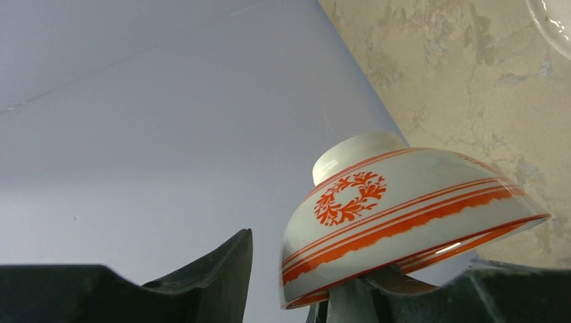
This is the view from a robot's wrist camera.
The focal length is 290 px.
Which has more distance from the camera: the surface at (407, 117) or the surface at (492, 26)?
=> the surface at (407, 117)
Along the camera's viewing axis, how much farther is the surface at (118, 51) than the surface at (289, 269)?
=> 52.1 cm
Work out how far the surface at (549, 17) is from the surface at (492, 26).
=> 6.7 cm
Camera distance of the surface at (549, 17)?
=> 26.0 cm
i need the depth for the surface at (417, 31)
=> 43.3 cm
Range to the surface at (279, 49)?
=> 67.5 cm
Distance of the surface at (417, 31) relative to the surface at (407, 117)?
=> 18.0 cm
